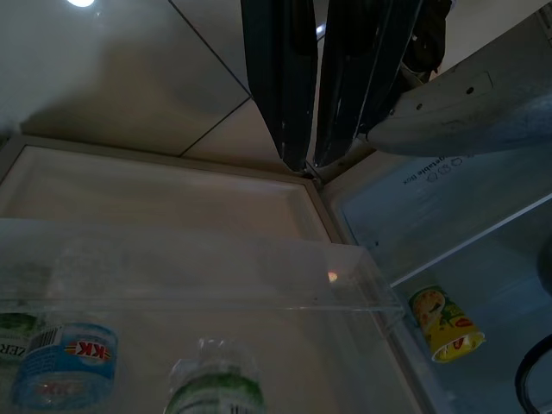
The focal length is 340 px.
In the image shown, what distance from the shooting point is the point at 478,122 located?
27.3cm

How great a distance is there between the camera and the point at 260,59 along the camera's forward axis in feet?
0.225

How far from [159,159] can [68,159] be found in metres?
0.152

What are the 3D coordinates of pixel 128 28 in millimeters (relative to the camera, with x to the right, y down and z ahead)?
(-216, -270, 497)

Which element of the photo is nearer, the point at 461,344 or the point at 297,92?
the point at 297,92

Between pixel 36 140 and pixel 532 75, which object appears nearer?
pixel 532 75

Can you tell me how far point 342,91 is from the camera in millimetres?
74

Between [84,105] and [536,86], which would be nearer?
[536,86]

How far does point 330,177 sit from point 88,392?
2.255 ft

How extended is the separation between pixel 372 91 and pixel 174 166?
0.612 metres

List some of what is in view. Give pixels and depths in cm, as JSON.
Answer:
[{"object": "yellow cup", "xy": [443, 323], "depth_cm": 50.9}]

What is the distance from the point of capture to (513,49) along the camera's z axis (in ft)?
0.826

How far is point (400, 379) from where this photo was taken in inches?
15.94

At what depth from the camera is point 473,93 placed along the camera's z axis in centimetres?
27.3

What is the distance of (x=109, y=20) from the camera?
48.2 centimetres

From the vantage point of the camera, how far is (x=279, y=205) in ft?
2.404

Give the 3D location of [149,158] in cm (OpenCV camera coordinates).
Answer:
(-23.3, -10.1, 62.9)

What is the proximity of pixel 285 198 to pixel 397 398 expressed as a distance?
0.458 m
